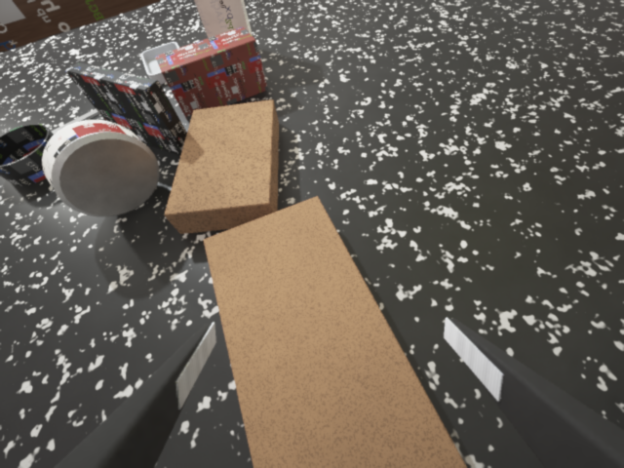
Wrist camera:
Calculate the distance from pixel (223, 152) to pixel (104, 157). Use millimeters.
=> 99 millimeters
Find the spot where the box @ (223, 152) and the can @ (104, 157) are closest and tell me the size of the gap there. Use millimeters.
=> 22 millimeters
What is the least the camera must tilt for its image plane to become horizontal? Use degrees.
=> 33 degrees
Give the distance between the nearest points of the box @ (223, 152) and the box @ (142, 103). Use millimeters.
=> 7 millimeters
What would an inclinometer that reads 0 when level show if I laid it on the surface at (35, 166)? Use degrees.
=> 88 degrees
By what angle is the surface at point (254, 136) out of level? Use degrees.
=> 0 degrees
